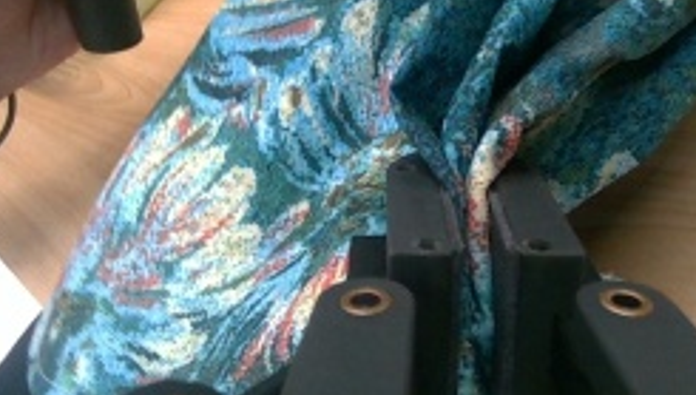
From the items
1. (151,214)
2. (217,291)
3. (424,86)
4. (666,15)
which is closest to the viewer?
(666,15)

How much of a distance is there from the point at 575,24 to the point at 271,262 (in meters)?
0.084

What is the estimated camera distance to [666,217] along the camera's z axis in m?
0.143

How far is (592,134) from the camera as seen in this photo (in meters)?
0.106

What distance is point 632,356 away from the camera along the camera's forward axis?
0.060 meters

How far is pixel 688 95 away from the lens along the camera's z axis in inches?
3.98

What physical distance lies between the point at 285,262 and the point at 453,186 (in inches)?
2.16

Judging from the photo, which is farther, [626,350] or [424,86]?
[424,86]

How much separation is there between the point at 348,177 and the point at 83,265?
99mm

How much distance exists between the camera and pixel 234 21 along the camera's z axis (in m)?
0.189

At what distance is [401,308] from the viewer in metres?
0.071

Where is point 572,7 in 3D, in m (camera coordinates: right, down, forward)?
(0.035, -0.029, 0.091)

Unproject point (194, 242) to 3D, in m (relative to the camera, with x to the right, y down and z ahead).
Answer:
(-0.040, 0.012, 0.169)

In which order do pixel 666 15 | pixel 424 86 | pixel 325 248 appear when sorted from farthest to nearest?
pixel 325 248 → pixel 424 86 → pixel 666 15

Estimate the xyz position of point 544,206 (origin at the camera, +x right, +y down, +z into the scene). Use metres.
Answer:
(0.028, 0.001, 0.085)

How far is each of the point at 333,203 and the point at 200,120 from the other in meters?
0.066

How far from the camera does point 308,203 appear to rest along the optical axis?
148 millimetres

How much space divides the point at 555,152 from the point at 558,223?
0.031m

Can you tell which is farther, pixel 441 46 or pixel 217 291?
pixel 217 291

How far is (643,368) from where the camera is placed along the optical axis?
59 mm

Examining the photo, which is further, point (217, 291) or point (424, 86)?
point (217, 291)

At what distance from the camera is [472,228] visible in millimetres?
90

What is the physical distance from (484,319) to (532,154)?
0.110ft
